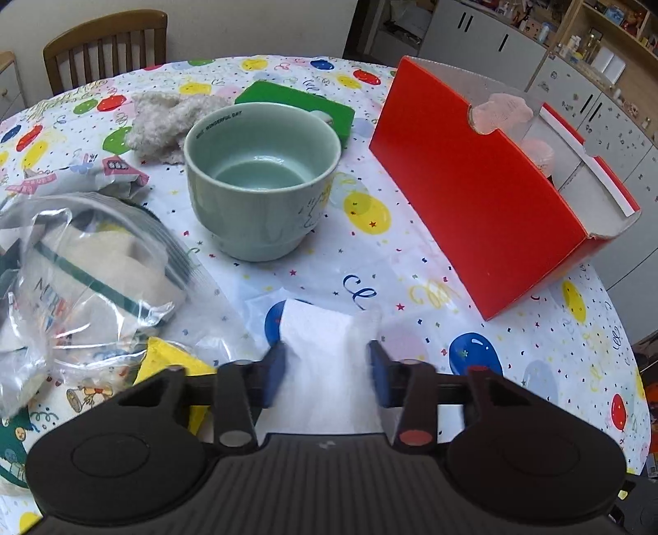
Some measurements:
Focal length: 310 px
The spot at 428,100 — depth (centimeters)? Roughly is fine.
20 centimeters

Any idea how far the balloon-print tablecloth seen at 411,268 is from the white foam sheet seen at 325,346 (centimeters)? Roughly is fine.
10 centimeters

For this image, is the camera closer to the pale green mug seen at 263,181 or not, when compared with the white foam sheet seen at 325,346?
Nope

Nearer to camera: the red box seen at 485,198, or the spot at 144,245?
The spot at 144,245

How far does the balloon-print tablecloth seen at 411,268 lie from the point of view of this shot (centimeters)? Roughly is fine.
22 centimeters

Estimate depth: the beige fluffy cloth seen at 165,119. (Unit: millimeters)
193 millimeters

